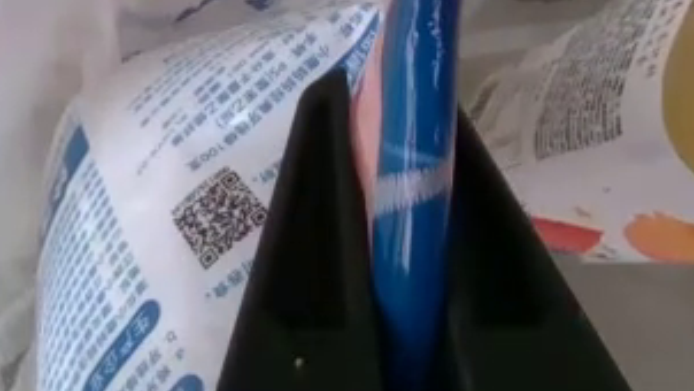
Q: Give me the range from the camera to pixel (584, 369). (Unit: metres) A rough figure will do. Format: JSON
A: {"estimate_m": 0.08}
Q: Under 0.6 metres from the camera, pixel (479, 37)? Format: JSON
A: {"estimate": true}
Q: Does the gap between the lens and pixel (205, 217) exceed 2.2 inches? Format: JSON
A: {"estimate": true}
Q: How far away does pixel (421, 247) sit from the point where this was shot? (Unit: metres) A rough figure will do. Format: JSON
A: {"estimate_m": 0.08}
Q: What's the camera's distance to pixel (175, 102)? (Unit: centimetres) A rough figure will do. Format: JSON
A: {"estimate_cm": 13}
